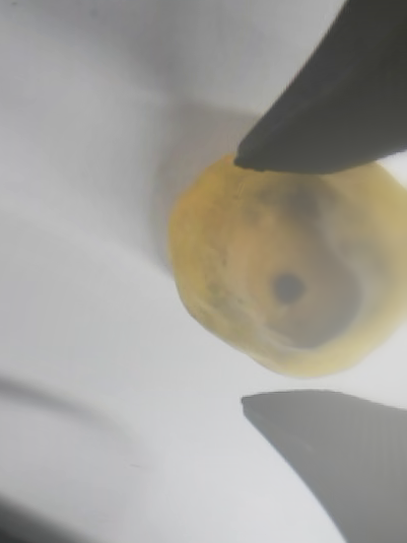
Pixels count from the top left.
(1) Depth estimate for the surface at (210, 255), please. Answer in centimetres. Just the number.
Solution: 11.9
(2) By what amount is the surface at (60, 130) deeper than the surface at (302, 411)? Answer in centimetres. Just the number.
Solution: 6.8
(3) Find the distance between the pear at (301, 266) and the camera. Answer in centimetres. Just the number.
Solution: 10.0
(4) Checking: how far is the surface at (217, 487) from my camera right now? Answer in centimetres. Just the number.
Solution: 23.4
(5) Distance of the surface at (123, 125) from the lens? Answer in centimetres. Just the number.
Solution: 17.2
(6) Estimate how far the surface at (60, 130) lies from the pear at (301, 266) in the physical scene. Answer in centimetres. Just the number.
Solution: 11.1
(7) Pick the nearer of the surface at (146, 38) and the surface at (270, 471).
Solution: surface at (146, 38)
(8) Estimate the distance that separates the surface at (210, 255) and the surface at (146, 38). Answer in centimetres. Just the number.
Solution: 8.6
